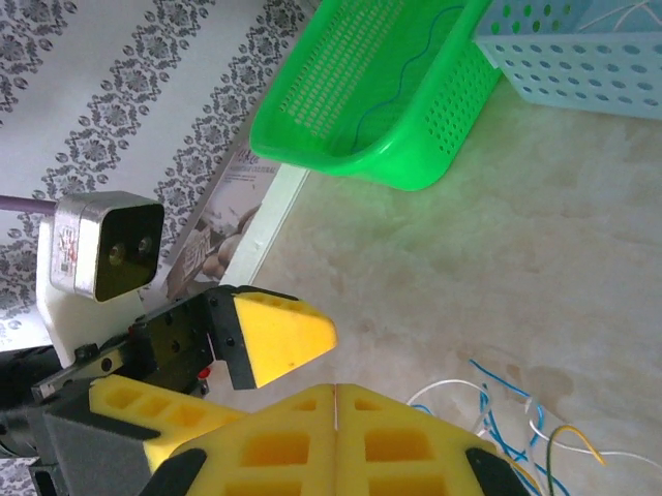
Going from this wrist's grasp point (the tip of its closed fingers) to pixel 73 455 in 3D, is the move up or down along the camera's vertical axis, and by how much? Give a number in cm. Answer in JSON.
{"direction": "down", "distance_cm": 2.5}

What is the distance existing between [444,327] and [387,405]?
0.779 ft

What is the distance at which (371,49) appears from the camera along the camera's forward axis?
515 mm

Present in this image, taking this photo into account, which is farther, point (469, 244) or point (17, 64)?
point (17, 64)

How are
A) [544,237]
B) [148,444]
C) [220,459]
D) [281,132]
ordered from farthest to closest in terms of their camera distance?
[281,132] > [544,237] > [148,444] > [220,459]

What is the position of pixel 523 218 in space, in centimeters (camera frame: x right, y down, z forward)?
(14.1, -2.5, 29.6)

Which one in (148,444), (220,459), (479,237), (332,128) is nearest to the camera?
(220,459)

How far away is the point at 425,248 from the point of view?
1.141 feet

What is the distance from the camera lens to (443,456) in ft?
0.20

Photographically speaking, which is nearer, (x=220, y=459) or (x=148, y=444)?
(x=220, y=459)

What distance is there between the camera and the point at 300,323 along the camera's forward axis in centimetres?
22.8

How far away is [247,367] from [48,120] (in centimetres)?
50.8

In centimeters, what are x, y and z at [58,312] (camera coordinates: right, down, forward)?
(-11.5, 2.6, 17.1)

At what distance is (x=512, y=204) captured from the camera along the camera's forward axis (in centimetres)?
30.7

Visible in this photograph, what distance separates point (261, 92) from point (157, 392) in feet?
2.16

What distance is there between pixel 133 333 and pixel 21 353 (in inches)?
2.85

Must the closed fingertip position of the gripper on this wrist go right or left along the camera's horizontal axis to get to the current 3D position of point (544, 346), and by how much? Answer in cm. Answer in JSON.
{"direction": "right", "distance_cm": 13.1}

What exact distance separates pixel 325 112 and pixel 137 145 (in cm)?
30.3

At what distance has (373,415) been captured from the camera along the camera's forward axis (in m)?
0.07

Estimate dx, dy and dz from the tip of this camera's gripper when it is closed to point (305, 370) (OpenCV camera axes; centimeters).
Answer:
(-2.5, 7.6, 29.0)

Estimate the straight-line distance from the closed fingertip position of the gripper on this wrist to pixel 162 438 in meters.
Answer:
0.06

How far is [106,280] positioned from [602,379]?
25.5 cm

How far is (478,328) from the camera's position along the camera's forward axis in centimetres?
28.4

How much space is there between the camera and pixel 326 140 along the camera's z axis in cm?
51.4

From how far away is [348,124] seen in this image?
19.97 inches

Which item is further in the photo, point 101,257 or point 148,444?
point 101,257

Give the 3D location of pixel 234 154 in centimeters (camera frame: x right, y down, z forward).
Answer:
(-15.5, -15.6, 64.8)
